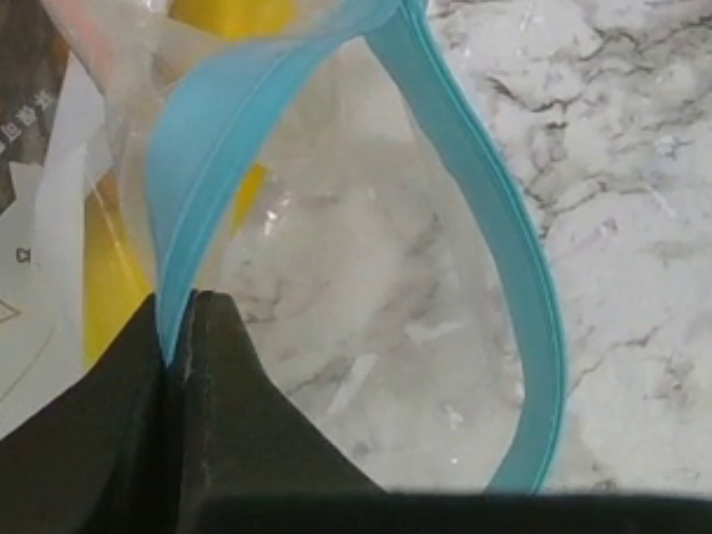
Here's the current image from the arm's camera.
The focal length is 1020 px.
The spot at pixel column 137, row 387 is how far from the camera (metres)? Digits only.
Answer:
0.10
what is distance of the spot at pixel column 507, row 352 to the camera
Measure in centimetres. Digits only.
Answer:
31
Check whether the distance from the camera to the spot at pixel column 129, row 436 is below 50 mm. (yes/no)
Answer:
No
